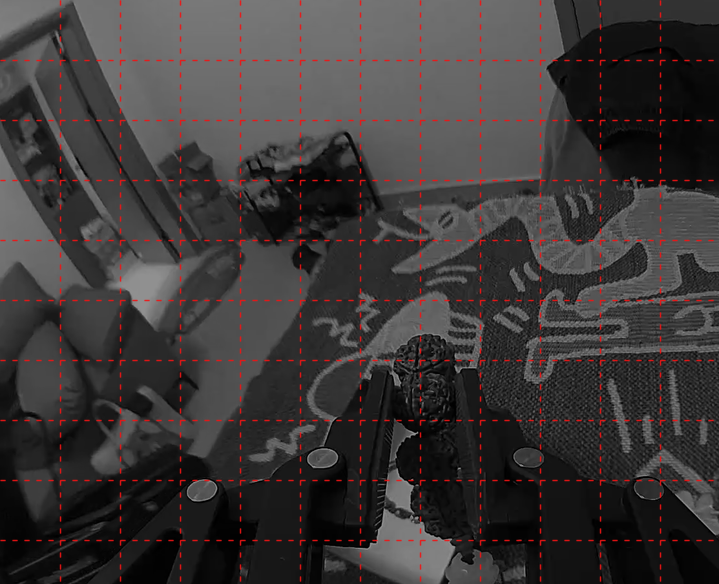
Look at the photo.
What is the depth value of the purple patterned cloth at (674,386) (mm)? approximately 211 mm
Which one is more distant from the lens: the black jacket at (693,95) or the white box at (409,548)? the black jacket
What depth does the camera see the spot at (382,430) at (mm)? approximately 93 mm
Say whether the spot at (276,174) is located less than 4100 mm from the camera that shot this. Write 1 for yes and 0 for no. 1
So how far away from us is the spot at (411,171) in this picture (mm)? approximately 1832 mm
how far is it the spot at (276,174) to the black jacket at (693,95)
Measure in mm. approximately 1757 mm
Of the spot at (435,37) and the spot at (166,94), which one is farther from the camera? the spot at (166,94)
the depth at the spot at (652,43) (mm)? approximately 371 mm
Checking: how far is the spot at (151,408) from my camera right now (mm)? approximately 1256 mm
